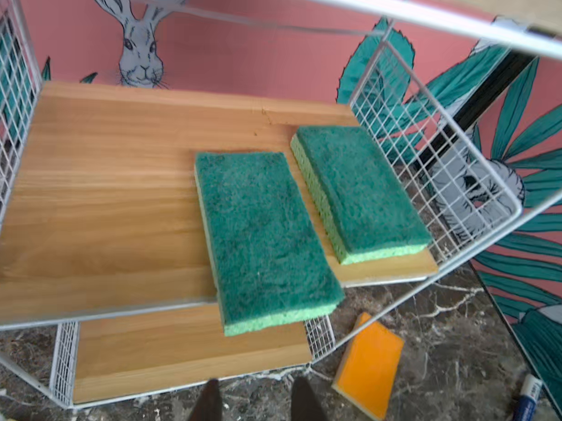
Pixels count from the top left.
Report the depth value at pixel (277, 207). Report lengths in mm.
212 millimeters

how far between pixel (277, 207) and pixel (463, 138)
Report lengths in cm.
14 centimeters

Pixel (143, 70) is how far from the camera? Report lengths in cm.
48 centimeters

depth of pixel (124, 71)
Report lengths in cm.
47 centimeters

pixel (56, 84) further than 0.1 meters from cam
Yep

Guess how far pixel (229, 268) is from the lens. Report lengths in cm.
18 centimeters

